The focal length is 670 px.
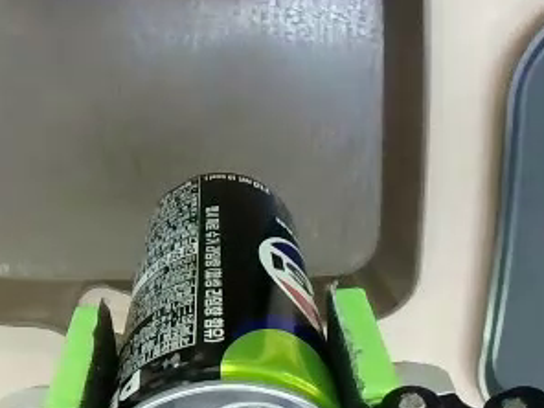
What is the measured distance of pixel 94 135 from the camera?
0.340 metres

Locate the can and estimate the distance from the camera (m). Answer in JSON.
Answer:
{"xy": [225, 326], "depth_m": 0.125}

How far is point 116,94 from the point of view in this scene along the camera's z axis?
33.4 cm

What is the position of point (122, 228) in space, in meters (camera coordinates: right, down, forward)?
(-0.081, 0.014, 0.356)

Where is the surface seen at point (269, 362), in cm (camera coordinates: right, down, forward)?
(0.0, 2.8, 11.6)

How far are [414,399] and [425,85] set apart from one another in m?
0.235

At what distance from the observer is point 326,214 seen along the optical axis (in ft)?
1.177

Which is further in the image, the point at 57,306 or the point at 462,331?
the point at 462,331

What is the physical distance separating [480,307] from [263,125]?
17.2cm

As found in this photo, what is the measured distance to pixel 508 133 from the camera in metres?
0.351

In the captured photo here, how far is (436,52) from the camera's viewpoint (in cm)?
33.9

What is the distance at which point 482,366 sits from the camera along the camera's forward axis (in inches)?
15.56

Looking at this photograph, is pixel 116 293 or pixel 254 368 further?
pixel 116 293

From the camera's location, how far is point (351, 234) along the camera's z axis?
1.191 feet

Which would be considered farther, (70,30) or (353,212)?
(353,212)

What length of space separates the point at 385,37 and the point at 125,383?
0.256 metres

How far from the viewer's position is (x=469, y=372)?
0.401 m

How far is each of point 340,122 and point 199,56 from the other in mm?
81
